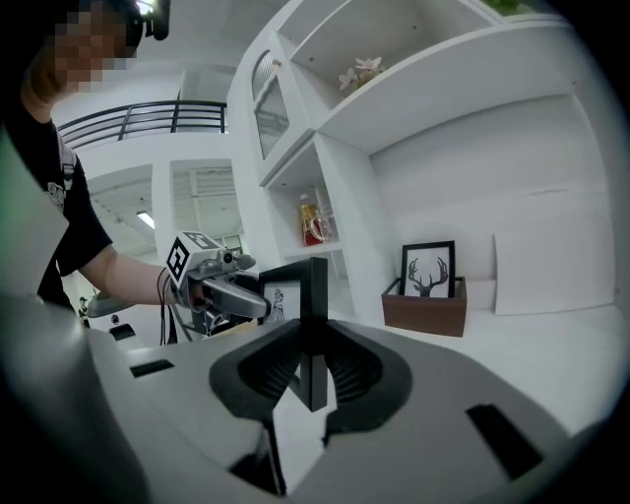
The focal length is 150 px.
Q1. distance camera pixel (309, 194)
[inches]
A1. about 21.9 inches

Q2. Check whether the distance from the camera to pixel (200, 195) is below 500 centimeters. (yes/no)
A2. yes

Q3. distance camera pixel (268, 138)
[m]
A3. about 0.399 meters

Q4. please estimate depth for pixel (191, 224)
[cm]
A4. about 301.0 centimeters

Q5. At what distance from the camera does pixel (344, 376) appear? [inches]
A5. about 3.1 inches

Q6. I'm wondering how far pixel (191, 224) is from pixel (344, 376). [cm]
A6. about 429.9 centimeters

